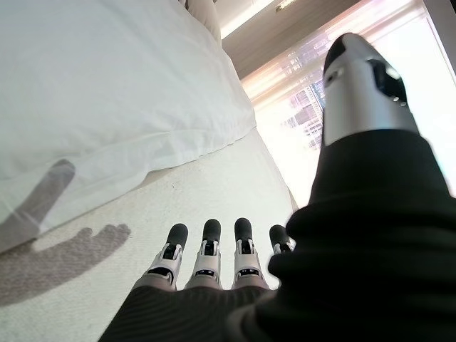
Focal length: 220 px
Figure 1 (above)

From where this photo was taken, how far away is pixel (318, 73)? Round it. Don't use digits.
two hundred eleven centimetres
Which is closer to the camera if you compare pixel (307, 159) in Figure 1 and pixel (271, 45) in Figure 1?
pixel (271, 45) in Figure 1
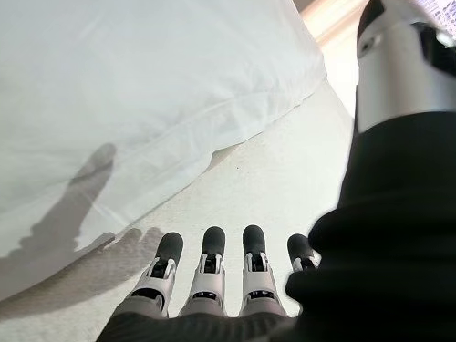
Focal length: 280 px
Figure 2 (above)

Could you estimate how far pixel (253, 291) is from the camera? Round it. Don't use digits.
ten centimetres
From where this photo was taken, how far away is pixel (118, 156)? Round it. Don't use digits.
nineteen centimetres
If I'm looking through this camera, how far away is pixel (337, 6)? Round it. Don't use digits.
two hundred one centimetres
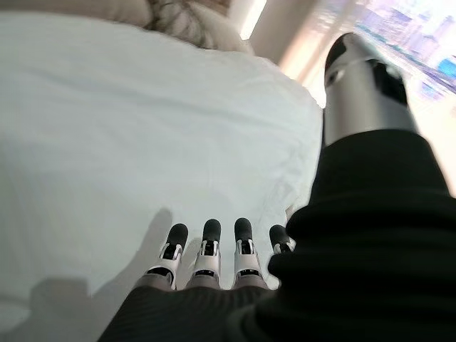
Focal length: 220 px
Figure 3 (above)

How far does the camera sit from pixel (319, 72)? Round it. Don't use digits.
two hundred twelve centimetres
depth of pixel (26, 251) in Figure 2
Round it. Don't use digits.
fourteen centimetres
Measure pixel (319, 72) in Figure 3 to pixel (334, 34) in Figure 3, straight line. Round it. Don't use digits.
thirty-one centimetres
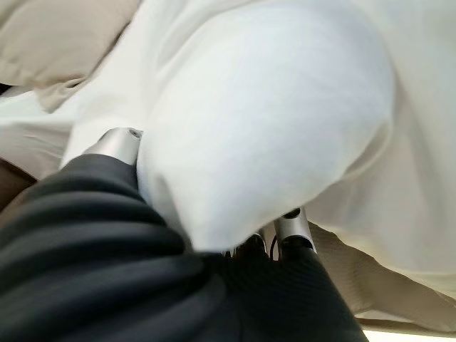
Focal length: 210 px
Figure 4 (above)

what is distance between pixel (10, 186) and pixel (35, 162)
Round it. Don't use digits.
seven centimetres
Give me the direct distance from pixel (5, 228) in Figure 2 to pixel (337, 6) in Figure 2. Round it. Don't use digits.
two hundred forty centimetres
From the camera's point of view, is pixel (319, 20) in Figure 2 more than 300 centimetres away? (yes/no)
no
